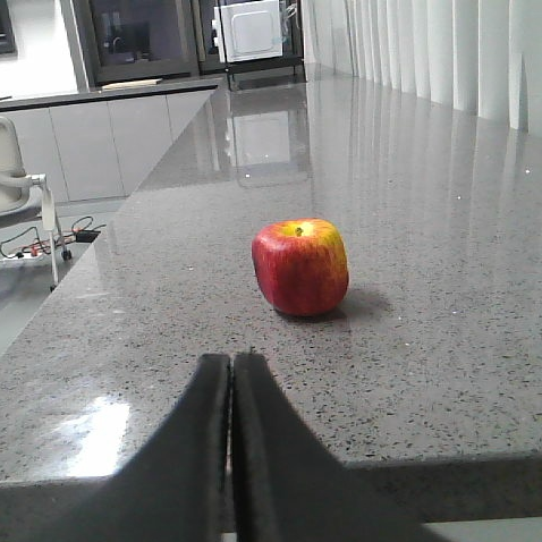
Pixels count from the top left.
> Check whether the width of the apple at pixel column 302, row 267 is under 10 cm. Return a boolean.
true
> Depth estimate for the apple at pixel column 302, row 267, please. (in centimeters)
about 38.7 cm
